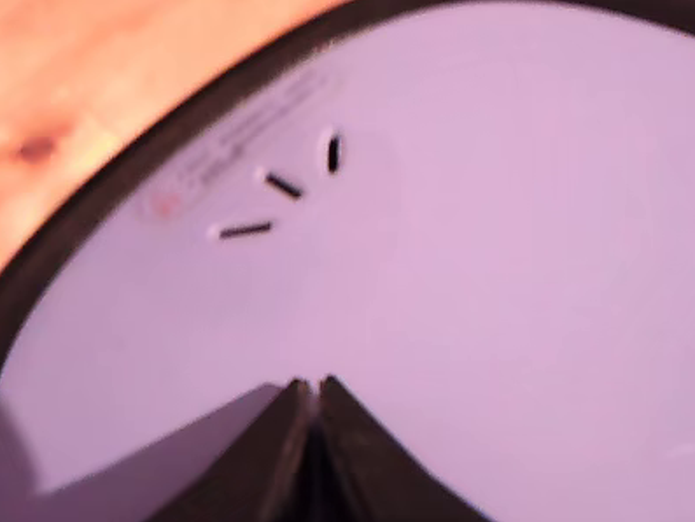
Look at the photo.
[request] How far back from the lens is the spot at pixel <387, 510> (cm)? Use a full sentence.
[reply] The distance between the lens and the spot at pixel <387, 510> is 8.9 centimeters.
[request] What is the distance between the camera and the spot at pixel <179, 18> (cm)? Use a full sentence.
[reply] Looking through the camera, the spot at pixel <179, 18> is about 44.0 centimeters away.
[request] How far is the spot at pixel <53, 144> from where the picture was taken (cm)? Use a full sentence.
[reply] The spot at pixel <53, 144> sits 40.3 centimeters from the camera.
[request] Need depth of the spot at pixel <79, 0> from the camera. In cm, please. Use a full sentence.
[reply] The spot at pixel <79, 0> has a depth from the camera of 42.4 centimeters.
